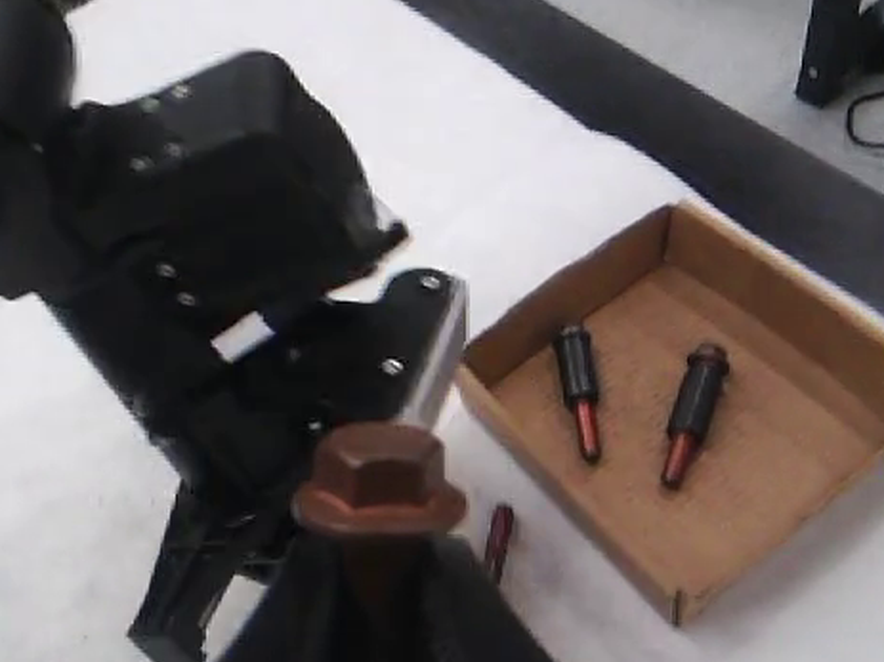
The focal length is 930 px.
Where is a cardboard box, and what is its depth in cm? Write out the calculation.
Location: (808, 416)
Endpoints: (563, 510), (807, 277)
Apparent span = sqrt((807 - 563)**2 + (510 - 277)**2) = 337 px
Physical span ~ 16.3 cm
Depth = focal length * physical span / apparent span = 930 * 16.3 / 337 = 45.0 cm
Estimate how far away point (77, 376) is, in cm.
56.3
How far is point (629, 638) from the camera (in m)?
0.410
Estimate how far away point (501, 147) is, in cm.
59.9
